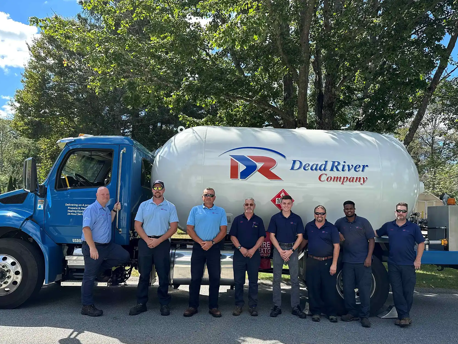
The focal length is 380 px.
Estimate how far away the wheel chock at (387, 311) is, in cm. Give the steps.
Edge pixels: (376, 315), (397, 315)
Actual size: about 33.8 cm
Apparent size = 397 - 376 = 21 px
Distance = focal length * actual size / apparent size = 380 * 33.8 / 21 = 611.6 cm
